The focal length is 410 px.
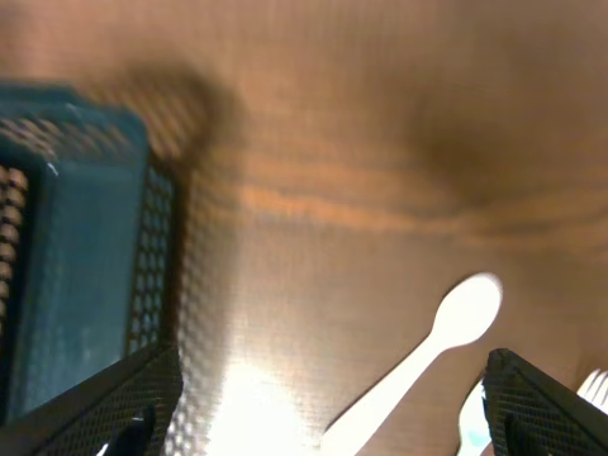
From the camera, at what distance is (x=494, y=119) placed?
0.927ft

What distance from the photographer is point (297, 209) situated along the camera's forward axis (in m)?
0.29

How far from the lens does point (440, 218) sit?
0.28m

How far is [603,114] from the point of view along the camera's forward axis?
10.84 inches

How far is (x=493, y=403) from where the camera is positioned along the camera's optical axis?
0.289 ft

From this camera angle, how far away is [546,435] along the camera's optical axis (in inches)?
2.66

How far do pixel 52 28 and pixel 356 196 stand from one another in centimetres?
26.4

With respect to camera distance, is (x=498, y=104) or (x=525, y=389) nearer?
(x=525, y=389)

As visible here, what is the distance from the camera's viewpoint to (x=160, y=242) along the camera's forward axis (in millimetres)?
274

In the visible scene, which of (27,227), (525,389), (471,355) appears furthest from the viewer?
(27,227)

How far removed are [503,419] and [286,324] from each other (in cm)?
20.7

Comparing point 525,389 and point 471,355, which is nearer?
point 525,389

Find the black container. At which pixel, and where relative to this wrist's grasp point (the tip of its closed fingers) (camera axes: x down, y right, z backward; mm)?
(43,255), offset (-15, -187, -202)

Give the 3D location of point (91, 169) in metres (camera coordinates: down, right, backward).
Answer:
(-0.042, -0.150, -0.300)

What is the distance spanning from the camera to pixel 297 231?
28.8cm

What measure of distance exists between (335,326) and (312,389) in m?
0.04

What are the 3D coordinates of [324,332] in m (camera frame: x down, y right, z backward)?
(0.071, 0.015, -0.279)

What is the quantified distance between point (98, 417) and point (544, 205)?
0.29 metres
